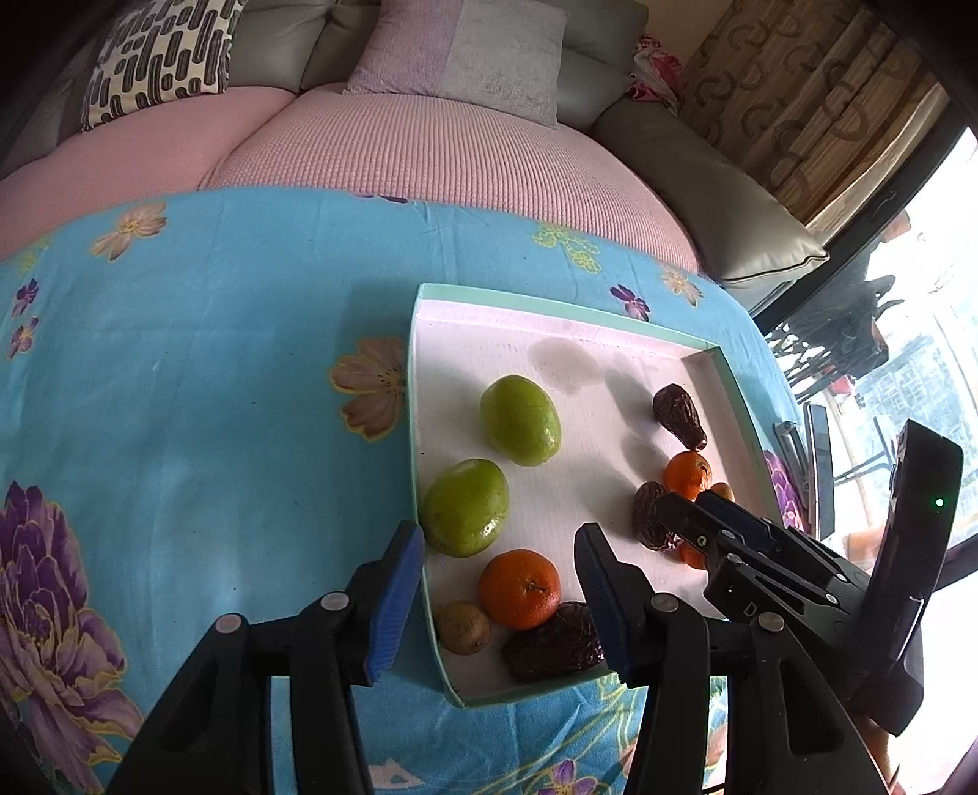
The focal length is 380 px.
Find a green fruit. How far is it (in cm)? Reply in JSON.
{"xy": [521, 421], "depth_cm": 19.0}
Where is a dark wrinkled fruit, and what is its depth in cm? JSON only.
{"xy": [673, 410], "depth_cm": 25.1}
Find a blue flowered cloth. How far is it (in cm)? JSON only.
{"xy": [205, 454], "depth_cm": 15.4}
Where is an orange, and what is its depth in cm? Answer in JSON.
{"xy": [518, 583], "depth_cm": 15.5}
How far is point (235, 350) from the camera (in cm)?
18.2
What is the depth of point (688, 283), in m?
0.425
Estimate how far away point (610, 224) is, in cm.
42.5
